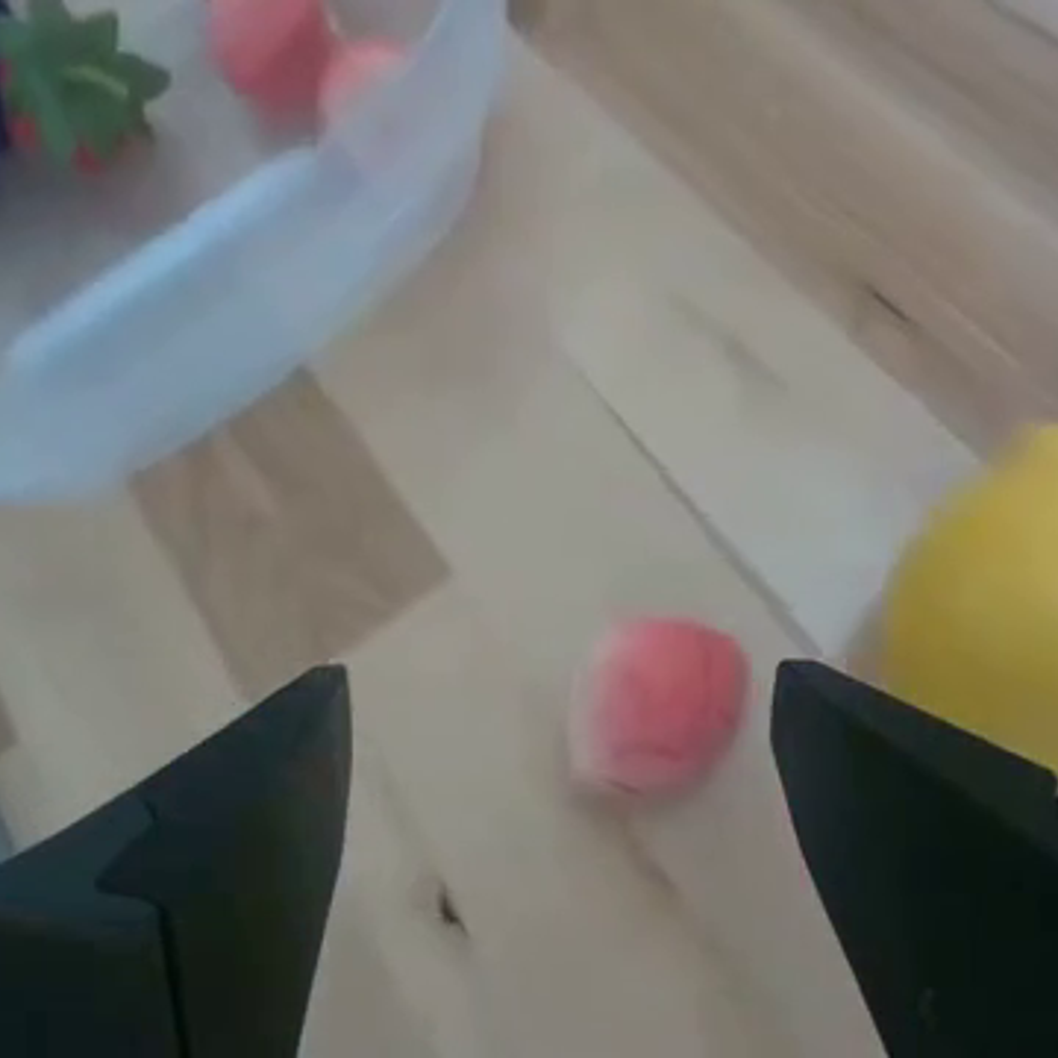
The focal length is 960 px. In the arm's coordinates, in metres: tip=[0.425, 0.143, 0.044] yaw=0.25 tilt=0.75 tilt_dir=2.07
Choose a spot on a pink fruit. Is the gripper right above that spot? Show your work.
Pink fruit: at (662, 686)
Going straight down, the gripper lands at: (601, 745)
Gap right in the picture ≈ 0.009 m
Gap up in the picture ≈ 0.008 m
Picture right, in the arm's axes = (cos(yaw), sin(yaw)) = (cos(0.25), sin(0.25)) = (0.969, 0.247)
Picture up, in the arm's axes = (-sin(yaw), cos(yaw)) = (-0.247, 0.969)
Move = gap right × picture right + gap up × picture up = 0.009 × (0.969, 0.247) + 0.008 × (-0.247, 0.969) = (0.007, 0.010) m
Target = tip + move = (0.425, 0.143) + (0.007, 0.010) = (0.432, 0.153) m
Length of the move = √(0.007² + 0.010²) = 0.012 m
Lined up (within 0.02 m)? 0.012 < 0.02, so yes
